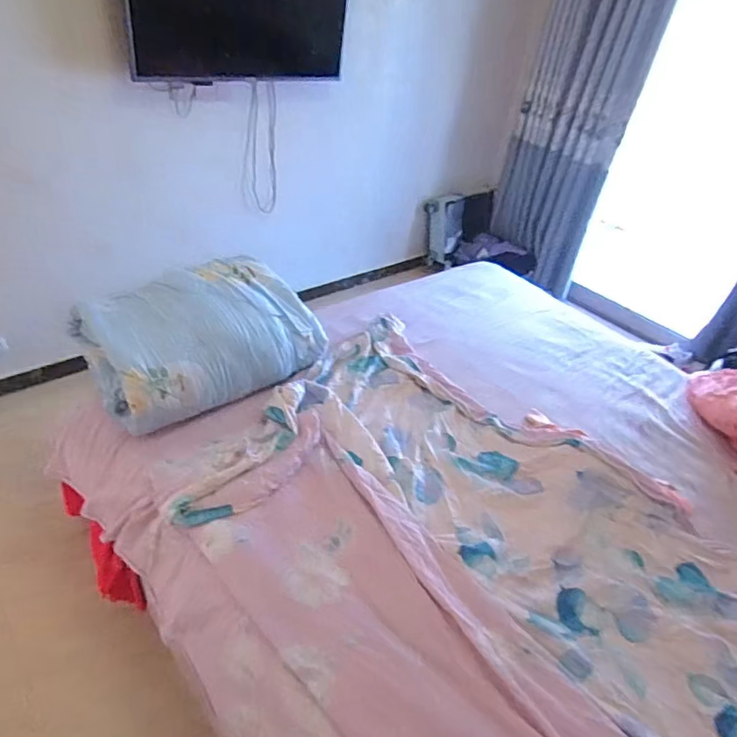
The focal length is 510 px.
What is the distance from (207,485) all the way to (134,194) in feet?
4.78

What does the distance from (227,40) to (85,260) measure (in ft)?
3.28

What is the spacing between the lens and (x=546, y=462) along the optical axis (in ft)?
4.40

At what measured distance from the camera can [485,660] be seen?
945 mm

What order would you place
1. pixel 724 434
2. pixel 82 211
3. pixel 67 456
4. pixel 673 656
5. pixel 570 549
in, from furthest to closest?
pixel 82 211 > pixel 724 434 > pixel 67 456 > pixel 570 549 > pixel 673 656

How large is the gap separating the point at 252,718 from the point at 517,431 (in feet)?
3.12

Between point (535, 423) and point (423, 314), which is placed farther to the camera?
point (423, 314)

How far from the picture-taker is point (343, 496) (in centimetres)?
119.3

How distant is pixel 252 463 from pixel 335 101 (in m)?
1.84

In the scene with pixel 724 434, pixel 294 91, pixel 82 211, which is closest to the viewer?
pixel 724 434

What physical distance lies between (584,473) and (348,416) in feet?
2.06

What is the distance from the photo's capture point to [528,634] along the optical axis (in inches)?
39.45

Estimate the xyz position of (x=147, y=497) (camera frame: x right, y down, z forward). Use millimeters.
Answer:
(-492, 287, 1136)

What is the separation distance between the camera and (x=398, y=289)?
2202 mm

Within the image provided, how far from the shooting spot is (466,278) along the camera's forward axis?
237.1 cm

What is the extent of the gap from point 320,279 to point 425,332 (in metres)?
1.12

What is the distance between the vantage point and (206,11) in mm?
1822

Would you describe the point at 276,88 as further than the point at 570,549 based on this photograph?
Yes

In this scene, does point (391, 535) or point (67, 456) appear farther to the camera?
point (67, 456)

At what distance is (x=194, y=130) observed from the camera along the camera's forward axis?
204.3 centimetres

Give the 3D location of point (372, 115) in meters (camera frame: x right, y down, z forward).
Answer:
(0.017, -1.230, 2.517)

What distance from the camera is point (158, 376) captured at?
1.22 meters

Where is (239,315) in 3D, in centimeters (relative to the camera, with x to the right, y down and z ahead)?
(-34.3, -14.2, 137.0)
